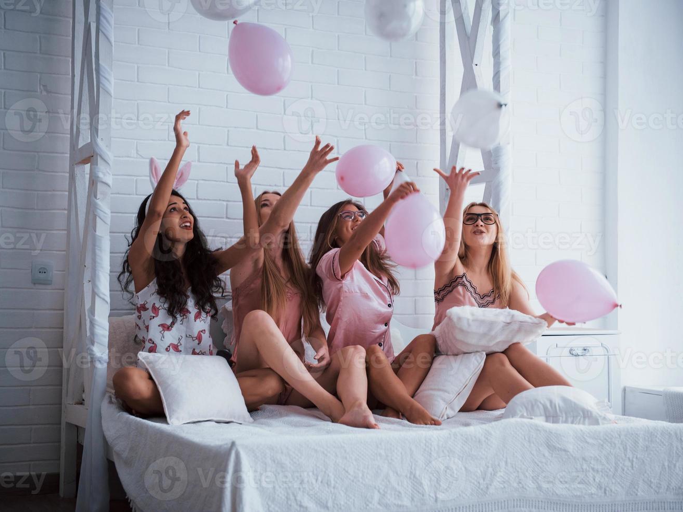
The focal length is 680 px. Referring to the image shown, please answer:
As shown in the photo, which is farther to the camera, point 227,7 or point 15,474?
point 15,474

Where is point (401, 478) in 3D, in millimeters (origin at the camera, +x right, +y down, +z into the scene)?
(124, 465, 1421)

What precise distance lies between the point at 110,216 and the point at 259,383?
94cm

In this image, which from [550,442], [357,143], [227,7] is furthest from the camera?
[357,143]

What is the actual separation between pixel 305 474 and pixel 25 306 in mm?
1759

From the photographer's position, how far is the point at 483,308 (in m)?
2.27

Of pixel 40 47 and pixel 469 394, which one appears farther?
pixel 40 47

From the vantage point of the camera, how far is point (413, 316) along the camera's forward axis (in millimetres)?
3186

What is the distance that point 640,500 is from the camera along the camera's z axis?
1577 millimetres

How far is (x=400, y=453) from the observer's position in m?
1.43

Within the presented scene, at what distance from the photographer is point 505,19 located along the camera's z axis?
283 cm

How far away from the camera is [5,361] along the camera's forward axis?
103 inches

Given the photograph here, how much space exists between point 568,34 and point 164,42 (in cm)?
202

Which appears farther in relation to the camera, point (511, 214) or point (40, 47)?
point (511, 214)

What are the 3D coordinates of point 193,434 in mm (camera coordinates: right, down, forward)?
(-351, 422, 1610)

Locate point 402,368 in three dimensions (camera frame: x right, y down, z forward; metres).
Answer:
(0.20, 0.38, 2.27)

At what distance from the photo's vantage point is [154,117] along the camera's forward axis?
9.24 feet

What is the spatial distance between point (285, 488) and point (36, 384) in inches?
67.1

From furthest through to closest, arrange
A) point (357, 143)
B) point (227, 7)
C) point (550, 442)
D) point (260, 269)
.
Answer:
point (357, 143), point (260, 269), point (227, 7), point (550, 442)

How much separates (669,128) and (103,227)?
2775 millimetres

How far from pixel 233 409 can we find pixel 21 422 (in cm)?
116

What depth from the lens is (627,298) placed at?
3364 millimetres

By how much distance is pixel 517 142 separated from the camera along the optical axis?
338 cm
